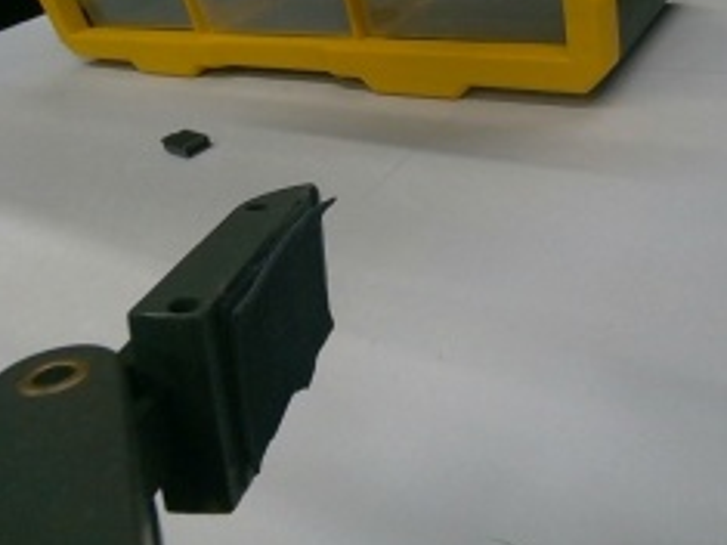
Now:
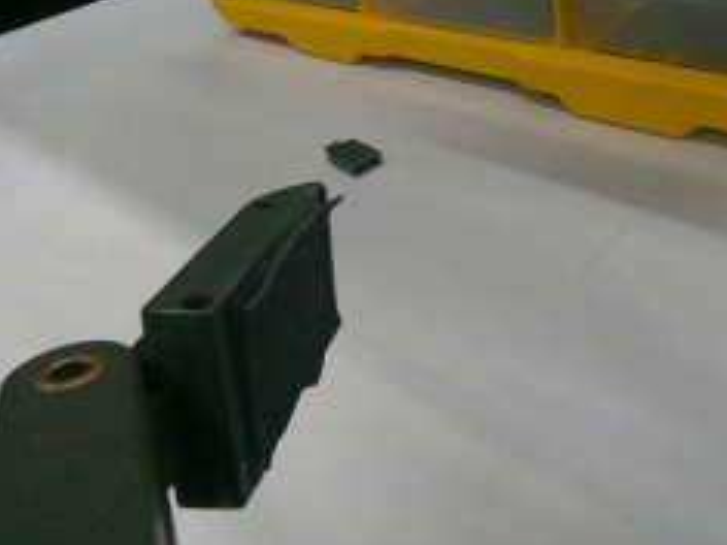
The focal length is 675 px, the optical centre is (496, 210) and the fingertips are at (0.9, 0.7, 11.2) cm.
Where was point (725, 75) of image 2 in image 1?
[482, 43]
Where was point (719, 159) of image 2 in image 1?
[486, 109]
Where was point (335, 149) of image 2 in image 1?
[170, 140]
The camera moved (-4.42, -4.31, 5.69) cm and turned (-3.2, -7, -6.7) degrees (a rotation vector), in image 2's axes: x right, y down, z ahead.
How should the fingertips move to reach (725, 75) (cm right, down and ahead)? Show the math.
In image 1: (482, 43)
Lens distortion: small
Corrected for the turn = (482, 43) rotated by (3.2, 7, 6.7) degrees = (587, 6)
Disparity in x = 587 - 725 = -138 px
Pixels from centre = 587 - 496 = 91 px
Depth = (focal length × move right - pixels from centre × move ahead) / disparity = (675 × (-4.42) - 91 × 5.69) / (-138) = (-2983.5 - 517.79) / (-138) = -3501.29 / (-138) = 25.4 cm
Right of the camera = (x - centre x) × depth / focal length = (725 - 496) × 25.4 / 675 = 8.6 cm
Down from the camera = (y - centre y) × depth / focal length = (75 - 210) × 25.4 / 675 = -5.1 cm
From the fingertips = (right, down, depth) - fingertips = (8.6, -5.1, 25.4) - (0.9, 0.7, 11.2) = (7.7, -5.8, 14.2) cm
Between the fingers? no
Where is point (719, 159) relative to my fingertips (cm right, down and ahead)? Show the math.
In image 1: (486, 109)
Lens distortion: small
Corrected for the turn = (486, 109) rotated by (3.2, 7, 6.7) degrees = (583, 74)
Disparity in x = 583 - 719 = -136 px
Pixels from centre = 583 - 496 = 87 px
Depth = (focal length × move right - pixels from centre × move ahead) / disparity = (675 × (-4.42) - 87 × 5.69) / (-136) = (-2983.5 - 495.03) / (-136) = -3478.53 / (-136) = 25.6 cm
Right of the camera = (x - centre x) × depth / focal length = (719 - 496) × 25.6 / 675 = 8.5 cm
Down from the camera = (y - centre y) × depth / focal length = (159 - 210) × 25.6 / 675 = -1.9 cm
From the fingertips = (right, down, depth) - fingertips = (8.5, -1.9, 25.6) - (0.9, 0.7, 11.2) = (7.6, -2.6, 14.4) cm
Between the fingers? no
